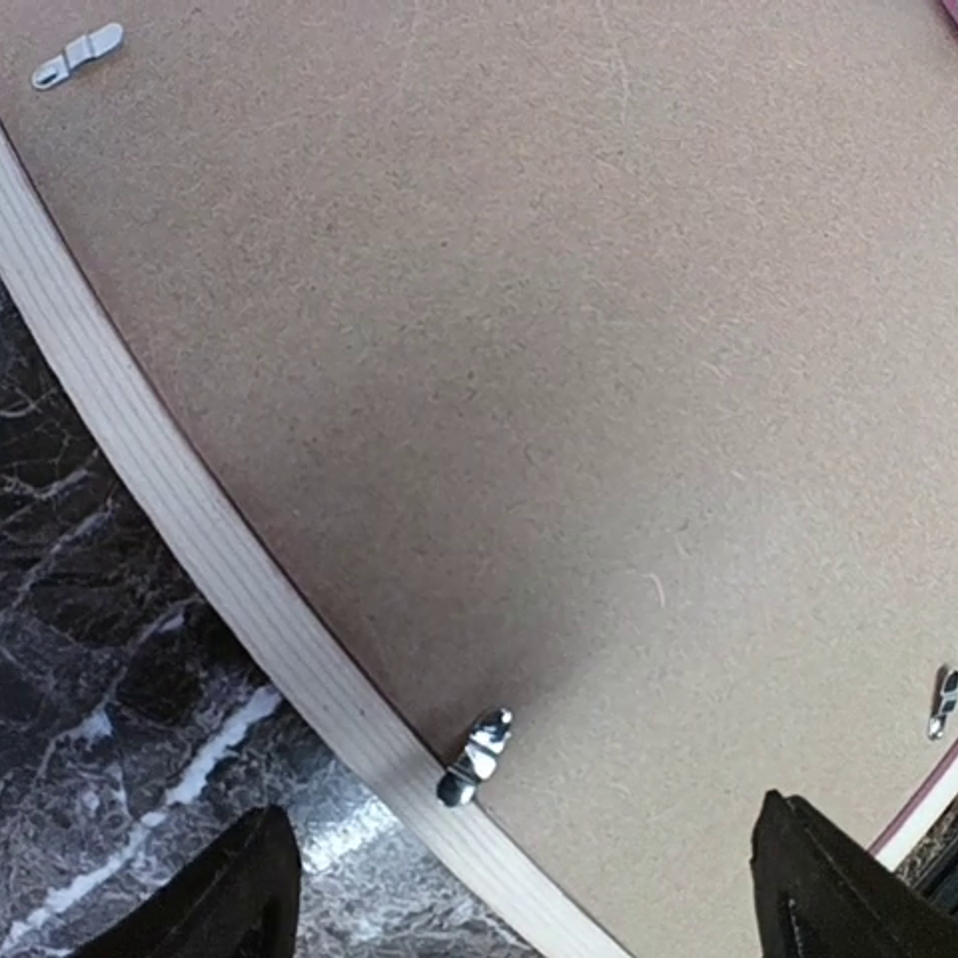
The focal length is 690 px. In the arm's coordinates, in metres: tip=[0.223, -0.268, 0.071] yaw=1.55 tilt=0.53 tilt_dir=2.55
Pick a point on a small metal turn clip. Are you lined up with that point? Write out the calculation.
Small metal turn clip: at (474, 767)
Where the gripper would land: (464, 751)
Gap right in the picture ≈ 0.002 m
Gap up in the picture ≈ -0.003 m
Picture right, in the arm's axes = (cos(yaw), sin(yaw)) = (cos(1.55), sin(1.55)) = (0.021, 1.000)
Picture up, in the arm's axes = (-sin(yaw), cos(yaw)) = (-1.000, 0.021)
Move = gap right × picture right + gap up × picture up = 0.002 × (0.021, 1.000) + (-0.003) × (-1.000, 0.021) = (0.003, 0.002) m
Goal = tip + move = (0.223, -0.268) + (0.003, 0.002) = (0.226, -0.266) m
Distance to move = √(0.003² + 0.002²) = 0.004 m
Lined up (within 0.02 m)? 0.004 < 0.02, so yes
